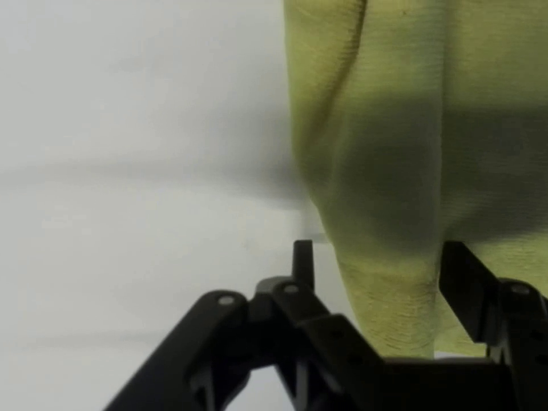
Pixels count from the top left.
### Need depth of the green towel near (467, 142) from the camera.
0.156m

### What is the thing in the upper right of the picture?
It is a piece of yellowish-green fabric.

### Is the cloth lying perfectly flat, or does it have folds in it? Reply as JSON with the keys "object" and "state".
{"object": "cloth", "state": "has folds"}

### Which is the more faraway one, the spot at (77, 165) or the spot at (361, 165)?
the spot at (77, 165)

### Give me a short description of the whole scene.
A yellowish-green piece of fabric lies on a plain white surface, with soft shadows falling across both. The black fingers of a gripper reach in from the bottom of the picture, close to the fabric.

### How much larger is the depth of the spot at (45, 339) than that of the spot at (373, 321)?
0.067m

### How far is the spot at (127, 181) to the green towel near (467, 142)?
0.143m

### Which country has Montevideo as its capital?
Uruguay

